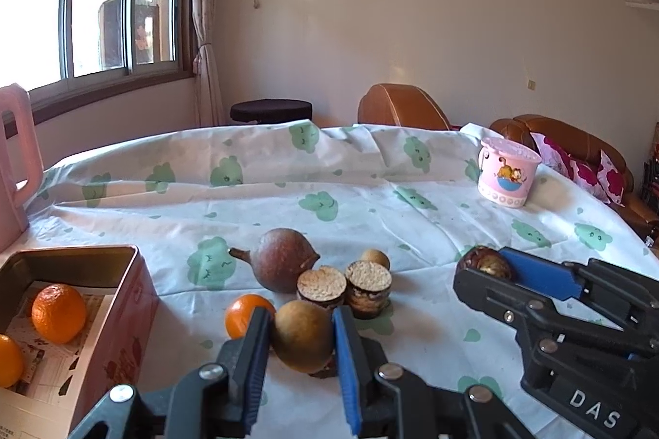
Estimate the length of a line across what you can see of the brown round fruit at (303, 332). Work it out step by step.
Real size ≈ 2.7 cm
Edge pixels: (295, 370), (310, 302)
Apparent size = √((310 - 295)² + (370 - 302)²) = 70 px
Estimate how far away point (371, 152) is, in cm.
40.8
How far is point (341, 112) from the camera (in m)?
2.313
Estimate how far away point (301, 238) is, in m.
0.211
